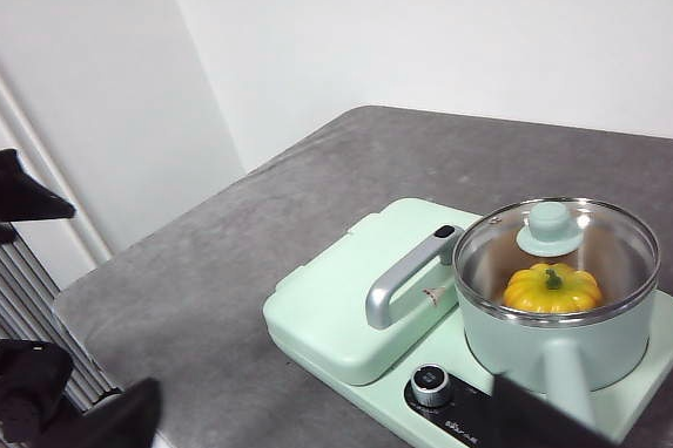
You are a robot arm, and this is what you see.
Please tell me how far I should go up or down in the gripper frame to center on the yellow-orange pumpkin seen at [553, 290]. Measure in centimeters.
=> down: 11.3
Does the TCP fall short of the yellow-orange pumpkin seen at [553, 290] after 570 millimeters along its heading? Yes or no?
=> no
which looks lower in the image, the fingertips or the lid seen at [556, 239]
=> the fingertips
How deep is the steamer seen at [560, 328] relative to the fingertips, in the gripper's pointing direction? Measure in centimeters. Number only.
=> 24.8
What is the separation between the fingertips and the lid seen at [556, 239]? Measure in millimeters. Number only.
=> 358
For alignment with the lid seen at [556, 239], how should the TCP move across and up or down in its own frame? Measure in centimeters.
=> right: 18.6, down: 6.1
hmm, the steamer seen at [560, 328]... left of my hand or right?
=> right
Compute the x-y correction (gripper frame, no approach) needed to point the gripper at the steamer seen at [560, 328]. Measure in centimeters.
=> right: 17.7, down: 11.4
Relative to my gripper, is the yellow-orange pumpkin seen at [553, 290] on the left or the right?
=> right
